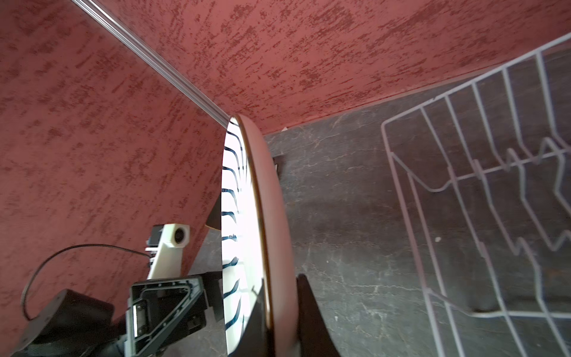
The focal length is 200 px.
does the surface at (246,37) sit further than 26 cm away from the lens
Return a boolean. True
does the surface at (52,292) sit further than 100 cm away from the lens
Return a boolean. False
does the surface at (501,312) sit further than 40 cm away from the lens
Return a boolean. False
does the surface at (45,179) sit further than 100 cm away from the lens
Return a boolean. False
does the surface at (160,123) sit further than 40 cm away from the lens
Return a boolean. True
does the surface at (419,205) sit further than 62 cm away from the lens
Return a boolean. False
